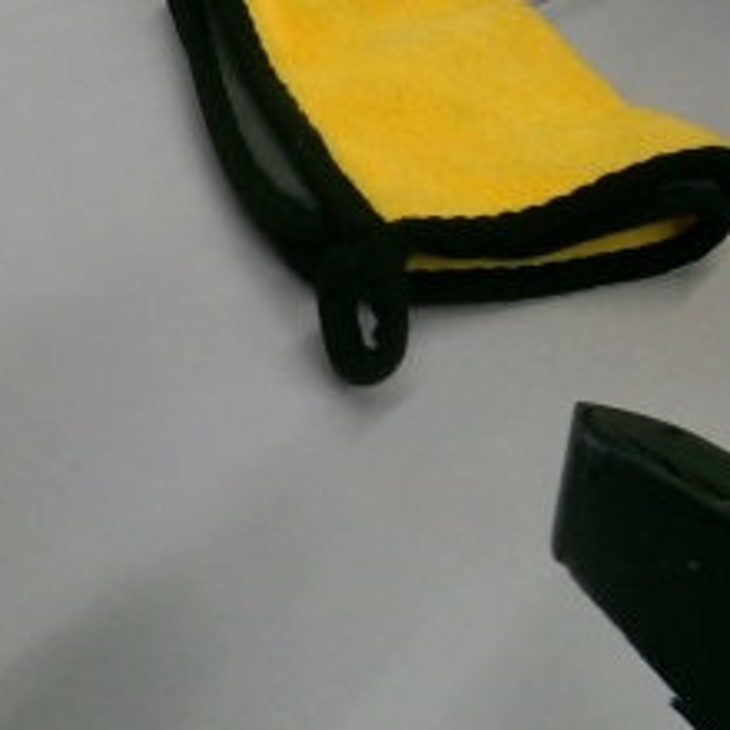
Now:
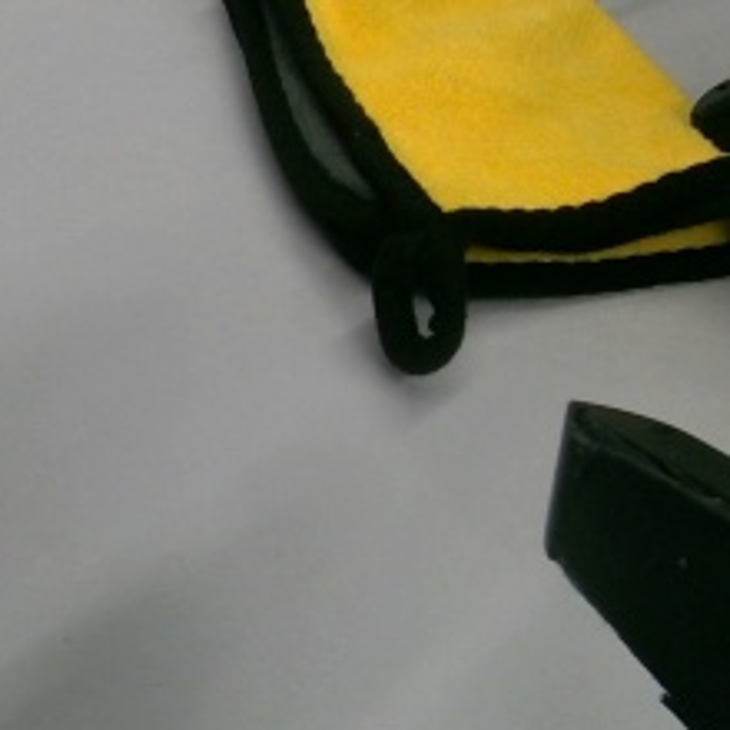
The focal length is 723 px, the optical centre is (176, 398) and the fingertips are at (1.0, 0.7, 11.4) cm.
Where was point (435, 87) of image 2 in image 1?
[378, 95]
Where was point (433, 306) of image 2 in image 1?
[376, 317]
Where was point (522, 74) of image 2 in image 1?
[464, 80]
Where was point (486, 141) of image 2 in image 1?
[428, 148]
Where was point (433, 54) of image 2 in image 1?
[375, 62]
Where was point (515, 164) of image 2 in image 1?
[457, 171]
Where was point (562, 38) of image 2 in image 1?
[501, 43]
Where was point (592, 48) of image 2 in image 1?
[530, 53]
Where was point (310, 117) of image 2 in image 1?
[255, 127]
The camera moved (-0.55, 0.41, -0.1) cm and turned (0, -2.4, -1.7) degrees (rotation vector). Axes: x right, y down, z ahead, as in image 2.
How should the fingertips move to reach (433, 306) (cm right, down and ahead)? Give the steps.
In image 1: (376, 317)
Lens distortion: small
Corrected for the turn = (376, 317) rotated by (0, 2.4, 1.7) degrees = (411, 322)
Shift in x = 411 - 433 = -22 px
Pixels from centre = 411 - 176 = 235 px
Depth = (focal length * move right - pixels from centre * move ahead) / shift = (723 * (-0.55) - 235 * (-0.1)) / (-22) = (-397.65 - (-23.5)) / (-22) = -374.15 / (-22) = 17.0 cm
Right of the camera = (x - centre x) * depth / focal length = (433 - 176) * 17.0 / 723 = 6.0 cm
Down from the camera = (y - centre y) * depth / focal length = (306 - 398) * 17.0 / 723 = -2.2 cm
Offset = (right, down, depth) - fingertips = (6.0, -2.2, 17.0) - (1.0, 0.7, 11.4) = (5.0, -2.9, 5.6) cm
Between the fingers? no
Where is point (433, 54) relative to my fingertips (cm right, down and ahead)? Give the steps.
In image 1: (375, 62)
Lens distortion: small
Corrected for the turn = (375, 62) rotated by (0, 2.4, 1.7) degrees = (418, 64)
Shift in x = 418 - 433 = -15 px
Pixels from centre = 418 - 176 = 242 px
Depth = (focal length * move right - pixels from centre * move ahead) / shift = (723 * (-0.55) - 242 * (-0.1)) / (-15) = (-397.65 - (-24.2)) / (-15) = -373.45 / (-15) = 24.9 cm
Right of the camera ≈ 8.9 cm
Down from the camera ≈ -12.0 cm
Offset = (right, down, depth) - fingertips = (8.9, -12.0, 24.9) - (1.0, 0.7, 11.4) = (7.9, -12.7, 13.5) cm
Between the fingers? no
